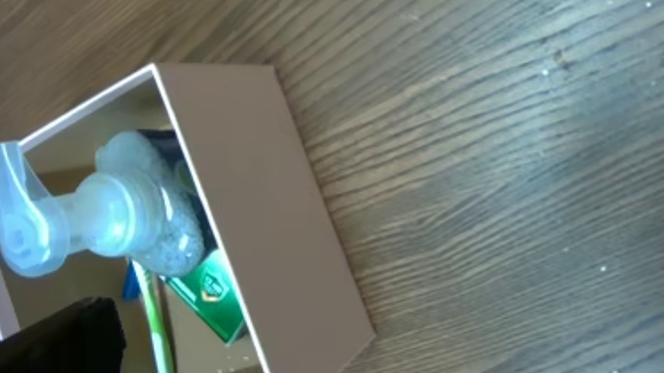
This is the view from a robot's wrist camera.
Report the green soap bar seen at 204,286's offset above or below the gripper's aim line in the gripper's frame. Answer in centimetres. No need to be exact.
down by 18 centimetres
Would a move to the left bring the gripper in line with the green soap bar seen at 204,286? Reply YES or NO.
YES
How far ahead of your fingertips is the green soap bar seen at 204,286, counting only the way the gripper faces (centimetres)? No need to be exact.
~22 centimetres
